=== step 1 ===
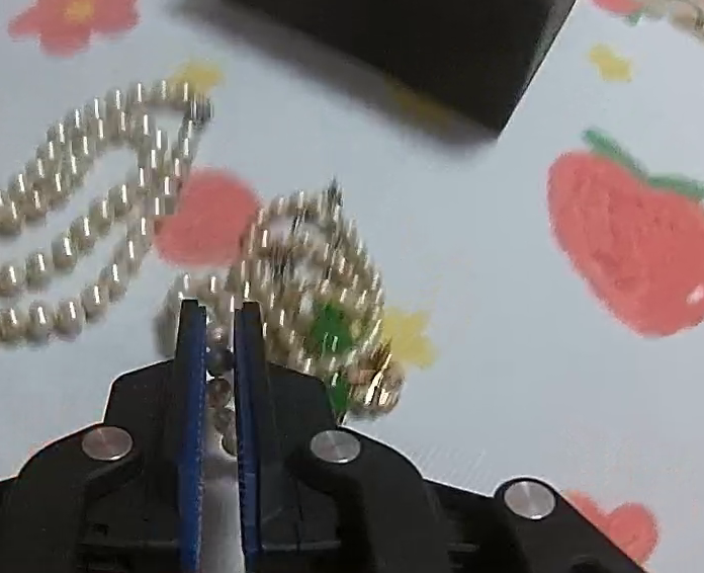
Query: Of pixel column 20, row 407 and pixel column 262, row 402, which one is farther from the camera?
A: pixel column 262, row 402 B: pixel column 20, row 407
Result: B: pixel column 20, row 407
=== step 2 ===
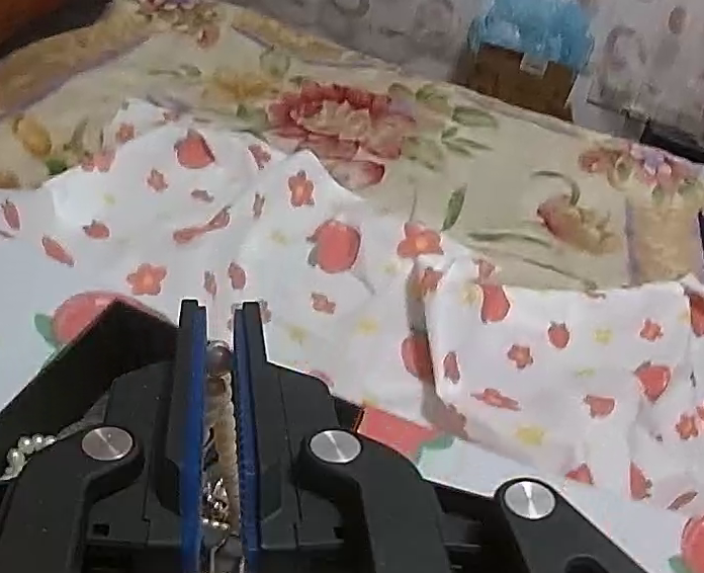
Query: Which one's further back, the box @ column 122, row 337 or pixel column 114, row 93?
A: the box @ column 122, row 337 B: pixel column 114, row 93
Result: B: pixel column 114, row 93
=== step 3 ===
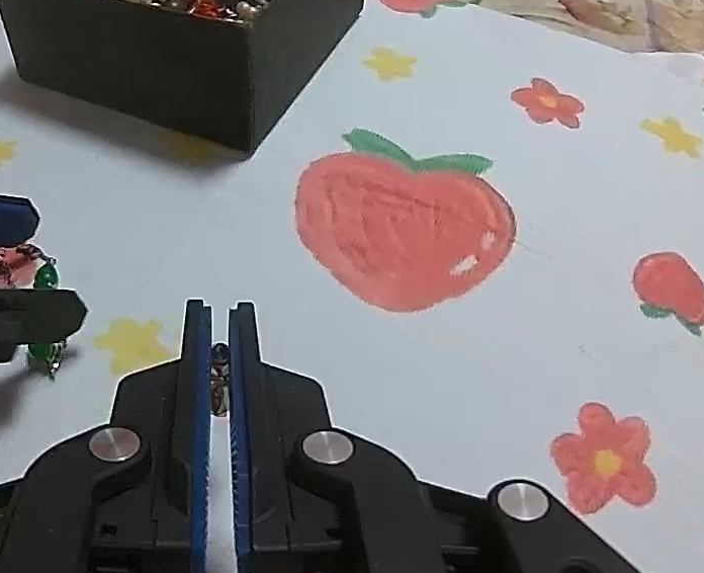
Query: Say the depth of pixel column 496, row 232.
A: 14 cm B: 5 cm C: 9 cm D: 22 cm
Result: D: 22 cm
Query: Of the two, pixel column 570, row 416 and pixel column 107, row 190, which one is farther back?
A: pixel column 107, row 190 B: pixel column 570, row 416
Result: A: pixel column 107, row 190
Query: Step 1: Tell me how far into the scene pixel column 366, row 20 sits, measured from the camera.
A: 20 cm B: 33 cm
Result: A: 20 cm
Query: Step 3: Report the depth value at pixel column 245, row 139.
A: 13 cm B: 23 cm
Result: B: 23 cm
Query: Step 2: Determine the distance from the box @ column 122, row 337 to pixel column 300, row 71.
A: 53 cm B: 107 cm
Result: B: 107 cm
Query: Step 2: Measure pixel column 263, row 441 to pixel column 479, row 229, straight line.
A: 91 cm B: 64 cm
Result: A: 91 cm
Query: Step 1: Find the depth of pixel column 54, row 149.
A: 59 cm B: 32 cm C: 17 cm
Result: C: 17 cm
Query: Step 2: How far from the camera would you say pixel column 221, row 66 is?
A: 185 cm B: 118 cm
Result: B: 118 cm
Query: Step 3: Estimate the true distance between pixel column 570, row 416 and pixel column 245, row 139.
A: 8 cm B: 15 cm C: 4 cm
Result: B: 15 cm
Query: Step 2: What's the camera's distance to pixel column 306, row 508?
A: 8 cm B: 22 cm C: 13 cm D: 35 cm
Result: A: 8 cm
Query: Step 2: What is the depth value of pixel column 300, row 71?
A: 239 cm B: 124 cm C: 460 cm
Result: B: 124 cm
